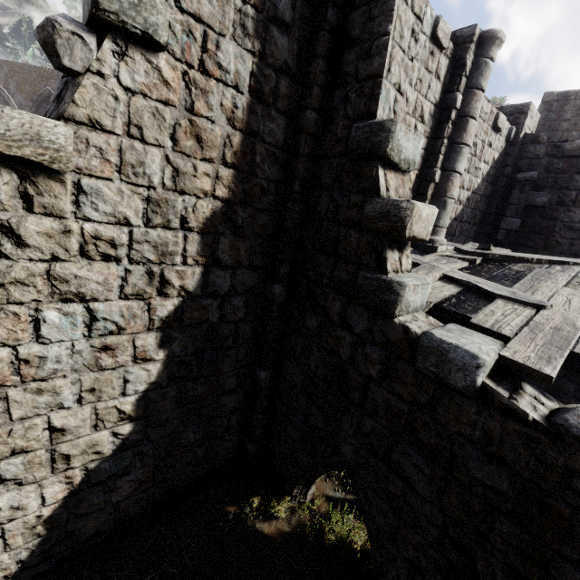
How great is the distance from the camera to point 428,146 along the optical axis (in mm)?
7043

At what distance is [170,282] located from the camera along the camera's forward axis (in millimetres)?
3980

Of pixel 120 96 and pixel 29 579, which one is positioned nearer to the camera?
pixel 120 96

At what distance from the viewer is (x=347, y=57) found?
409 cm

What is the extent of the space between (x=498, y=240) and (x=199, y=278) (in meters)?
10.7

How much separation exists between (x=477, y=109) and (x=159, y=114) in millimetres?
7241

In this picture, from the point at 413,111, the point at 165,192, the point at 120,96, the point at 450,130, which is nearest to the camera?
the point at 120,96

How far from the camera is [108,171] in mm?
3162

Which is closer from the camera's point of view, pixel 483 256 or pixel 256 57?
pixel 256 57

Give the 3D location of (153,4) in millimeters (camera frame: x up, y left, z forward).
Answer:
(2858, 1368, 2908)

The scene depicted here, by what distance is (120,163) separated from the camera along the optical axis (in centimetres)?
321

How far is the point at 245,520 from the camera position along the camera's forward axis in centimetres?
504

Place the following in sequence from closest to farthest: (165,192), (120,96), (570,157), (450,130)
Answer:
1. (120,96)
2. (165,192)
3. (450,130)
4. (570,157)

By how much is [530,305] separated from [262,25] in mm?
5245

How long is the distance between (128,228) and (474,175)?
10010 millimetres

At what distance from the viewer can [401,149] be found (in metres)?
3.76

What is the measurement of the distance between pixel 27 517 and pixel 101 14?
5780 millimetres

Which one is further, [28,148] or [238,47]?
[238,47]

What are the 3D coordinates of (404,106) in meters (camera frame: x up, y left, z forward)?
(2.65, -1.66, 4.20)

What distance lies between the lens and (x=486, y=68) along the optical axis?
6633 millimetres

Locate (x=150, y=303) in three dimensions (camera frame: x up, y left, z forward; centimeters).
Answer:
(-18, 187, 389)

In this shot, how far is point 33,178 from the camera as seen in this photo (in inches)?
110

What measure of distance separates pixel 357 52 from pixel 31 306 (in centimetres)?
511
